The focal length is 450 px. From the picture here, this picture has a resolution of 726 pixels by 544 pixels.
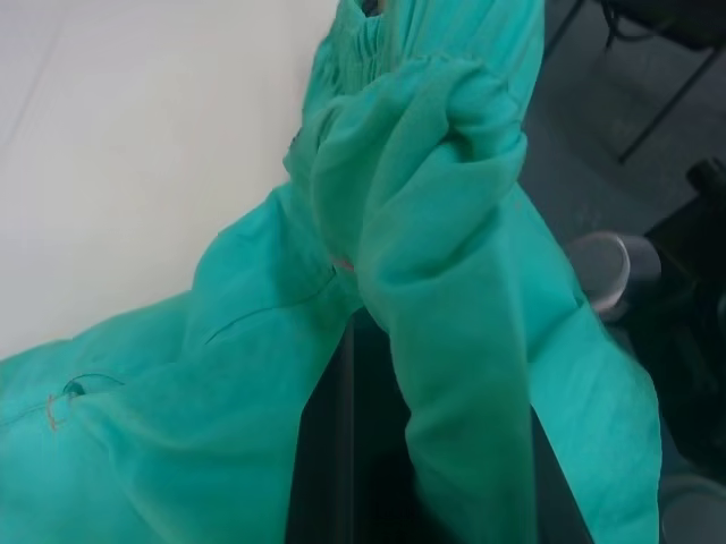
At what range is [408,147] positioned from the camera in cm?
6.4

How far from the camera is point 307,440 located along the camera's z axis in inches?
2.41

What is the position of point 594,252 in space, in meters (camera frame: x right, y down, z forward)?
(0.232, -0.022, 0.448)

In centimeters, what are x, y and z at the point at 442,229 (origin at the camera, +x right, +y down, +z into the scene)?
(1.1, -0.6, 6.1)

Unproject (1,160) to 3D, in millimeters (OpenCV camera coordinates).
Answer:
(-277, -87, 338)

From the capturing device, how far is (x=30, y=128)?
359mm

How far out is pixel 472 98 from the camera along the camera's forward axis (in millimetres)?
65

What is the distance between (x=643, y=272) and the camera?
0.431 metres

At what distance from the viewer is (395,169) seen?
6.5cm

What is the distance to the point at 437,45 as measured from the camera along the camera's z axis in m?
0.073

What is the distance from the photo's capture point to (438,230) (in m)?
0.061

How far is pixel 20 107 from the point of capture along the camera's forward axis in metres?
0.375
